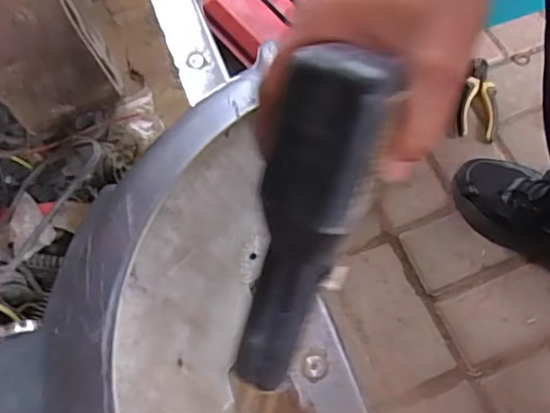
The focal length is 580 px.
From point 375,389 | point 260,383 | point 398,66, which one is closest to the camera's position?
point 398,66

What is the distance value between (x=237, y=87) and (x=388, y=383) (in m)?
0.450

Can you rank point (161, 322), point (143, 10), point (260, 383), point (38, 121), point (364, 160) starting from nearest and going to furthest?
point (364, 160) < point (260, 383) < point (161, 322) < point (38, 121) < point (143, 10)

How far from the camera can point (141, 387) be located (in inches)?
15.86

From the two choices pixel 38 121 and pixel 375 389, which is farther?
pixel 375 389

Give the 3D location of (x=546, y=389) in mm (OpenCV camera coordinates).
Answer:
(320, 215, 659)

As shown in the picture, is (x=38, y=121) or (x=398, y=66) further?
(x=38, y=121)

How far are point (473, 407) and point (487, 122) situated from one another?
1.282ft

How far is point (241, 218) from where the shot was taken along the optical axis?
459mm

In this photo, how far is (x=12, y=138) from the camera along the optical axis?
1.620 feet

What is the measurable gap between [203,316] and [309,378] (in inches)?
3.63

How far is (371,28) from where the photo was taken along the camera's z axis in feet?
0.767

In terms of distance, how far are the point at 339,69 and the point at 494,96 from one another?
71.3 cm

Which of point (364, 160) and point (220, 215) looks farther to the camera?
point (220, 215)

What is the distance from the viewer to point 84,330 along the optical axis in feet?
1.069

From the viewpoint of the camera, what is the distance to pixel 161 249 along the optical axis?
44.6cm

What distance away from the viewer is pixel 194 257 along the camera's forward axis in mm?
446

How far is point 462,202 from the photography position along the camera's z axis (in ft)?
2.419

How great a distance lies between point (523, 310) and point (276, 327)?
543 millimetres

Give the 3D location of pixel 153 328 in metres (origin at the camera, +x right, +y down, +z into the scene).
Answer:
(-0.088, 0.089, 0.424)

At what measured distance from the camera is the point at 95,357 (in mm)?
313

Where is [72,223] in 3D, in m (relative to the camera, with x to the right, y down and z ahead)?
(-0.156, 0.013, 0.454)

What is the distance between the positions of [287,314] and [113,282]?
12.1 centimetres
